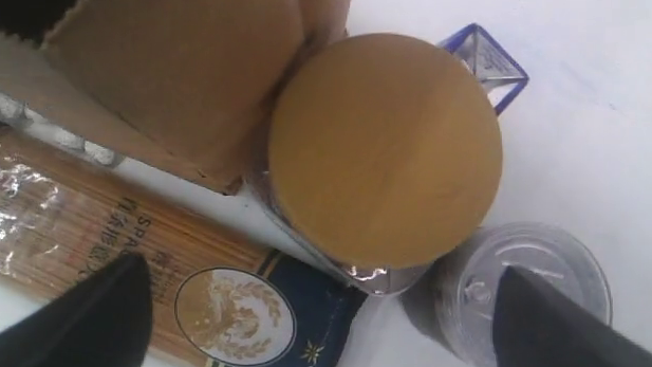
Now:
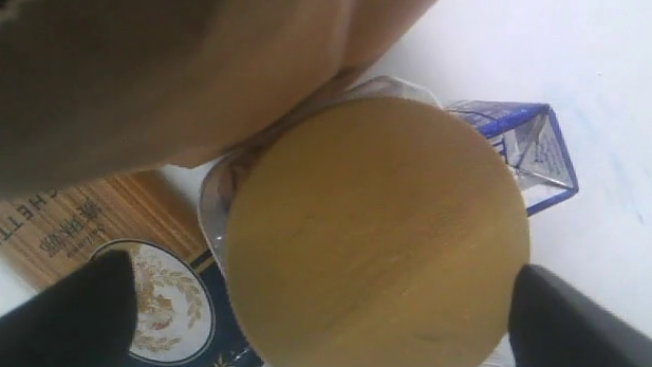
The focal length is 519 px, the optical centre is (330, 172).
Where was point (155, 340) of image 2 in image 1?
[250, 346]
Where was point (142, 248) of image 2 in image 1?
[213, 273]
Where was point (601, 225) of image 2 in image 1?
[582, 124]
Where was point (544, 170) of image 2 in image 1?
[495, 72]
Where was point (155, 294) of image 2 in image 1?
[237, 308]
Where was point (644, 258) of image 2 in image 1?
[630, 137]
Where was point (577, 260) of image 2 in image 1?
[575, 160]
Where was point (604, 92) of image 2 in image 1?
[536, 20]
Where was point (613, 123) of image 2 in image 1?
[554, 41]
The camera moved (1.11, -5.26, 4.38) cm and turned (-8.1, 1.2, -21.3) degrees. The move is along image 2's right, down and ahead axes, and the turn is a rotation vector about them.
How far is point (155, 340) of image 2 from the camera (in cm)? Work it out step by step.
Same point in image 1: (250, 346)
Lens distortion: small
With the camera's turn undone = (250, 346) rotated by (8.1, -1.2, 21.3) degrees = (199, 229)
Parallax in y = 229 - 340 = -111 px
Pixels from centre = 229 - 172 = 57 px
Depth = (focal length * move down - pixels from centre * move ahead) / parallax = (519 * (-5.26) - 57 * 4.38) / (-111) = (-2729.94 - 249.66) / (-111) = -2979.6 / (-111) = 26.8 cm
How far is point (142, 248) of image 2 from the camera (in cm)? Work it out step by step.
Same point in image 1: (213, 273)
Lens distortion: small
With the camera's turn undone = (213, 273) rotated by (8.1, -1.2, 21.3) degrees = (188, 150)
Parallax in y = 150 - 248 = -98 px
Pixels from centre = 150 - 172 = -22 px
Depth = (focal length * move down - pixels from centre * move ahead) / parallax = (519 * (-5.26) - (-22) * 4.38) / (-98) = (-2729.94 - (-96.36)) / (-98) = -2633.58 / (-98) = 26.9 cm
